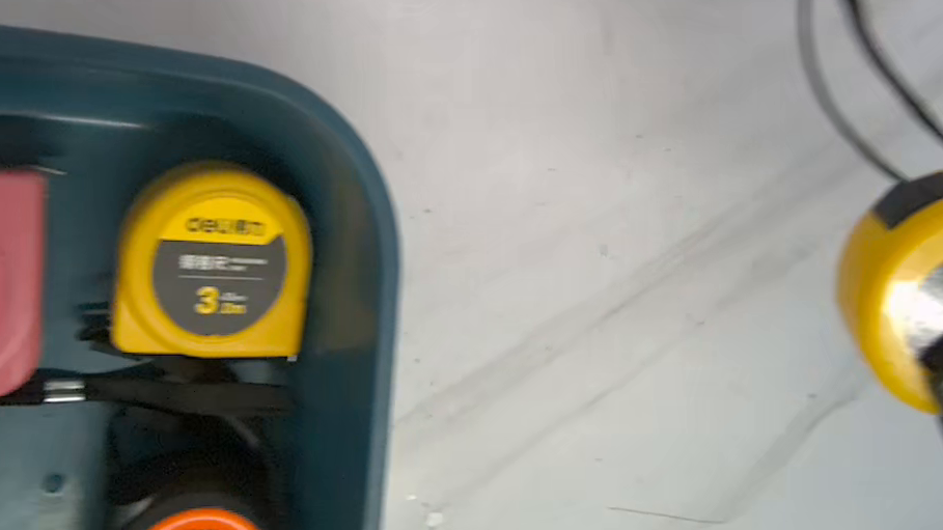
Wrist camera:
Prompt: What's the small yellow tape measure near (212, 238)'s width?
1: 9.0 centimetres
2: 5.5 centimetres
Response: 2

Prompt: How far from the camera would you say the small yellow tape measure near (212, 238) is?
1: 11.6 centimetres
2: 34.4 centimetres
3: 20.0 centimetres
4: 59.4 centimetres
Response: 3

